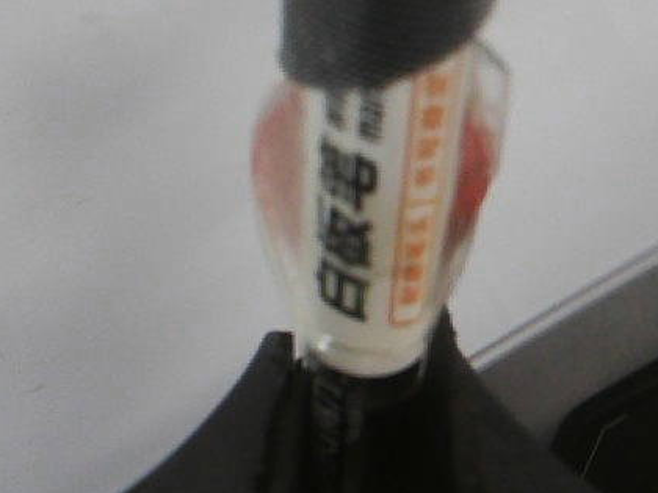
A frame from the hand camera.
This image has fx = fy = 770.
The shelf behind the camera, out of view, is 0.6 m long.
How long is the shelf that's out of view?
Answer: 0.6 m
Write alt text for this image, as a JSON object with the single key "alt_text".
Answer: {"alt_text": "Blurry close-up of a marker with Chinese lettering held by a dark gripper over a pale surface"}
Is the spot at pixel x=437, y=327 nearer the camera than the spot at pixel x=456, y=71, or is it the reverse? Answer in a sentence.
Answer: The spot at pixel x=437, y=327 and the spot at pixel x=456, y=71 differ in depth, and the closer of them is the spot at pixel x=456, y=71.
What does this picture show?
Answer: A blurry close-up of a whiteboard marker with a black and orange printed label, held in dark gripper fingers above a pale surface.
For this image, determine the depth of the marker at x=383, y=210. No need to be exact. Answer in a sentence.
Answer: The camera sees the marker at x=383, y=210 at a depth of 86 millimeters.
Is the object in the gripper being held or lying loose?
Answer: Being held
